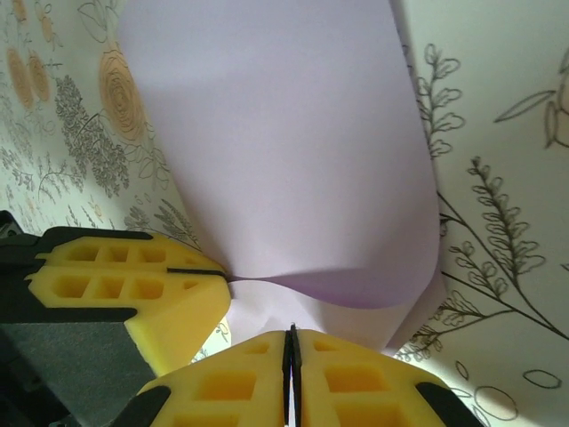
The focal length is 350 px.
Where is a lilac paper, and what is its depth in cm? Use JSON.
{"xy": [281, 106], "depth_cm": 9.7}
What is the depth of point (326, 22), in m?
0.080
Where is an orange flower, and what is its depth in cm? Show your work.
Position in the image: (121, 101)
Edges: (103, 56), (138, 142)
Size in the image = sqrt((138 - 103)^2 + (142 - 56)^2) = 93 px
Physical size ≈ 4.1 cm
Depth = focal length * physical size / size in the image = 350 * 4.1 / 93 = 15.4 cm
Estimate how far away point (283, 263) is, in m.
0.115
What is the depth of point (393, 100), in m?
0.076
